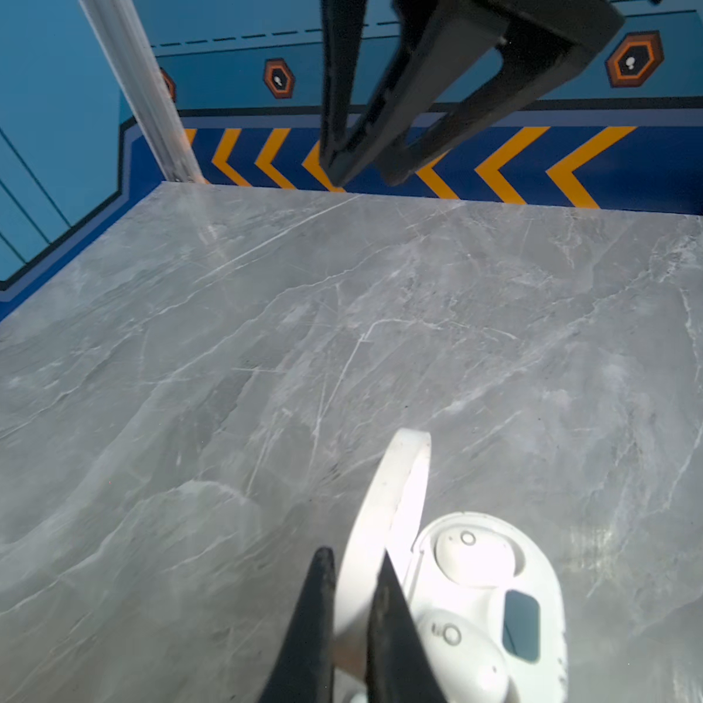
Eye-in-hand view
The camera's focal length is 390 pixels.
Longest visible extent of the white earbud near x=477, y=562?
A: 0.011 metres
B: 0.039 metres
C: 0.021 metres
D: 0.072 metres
C

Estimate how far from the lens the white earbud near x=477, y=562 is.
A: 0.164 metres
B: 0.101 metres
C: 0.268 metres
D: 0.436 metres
B

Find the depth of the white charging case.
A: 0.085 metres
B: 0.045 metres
A

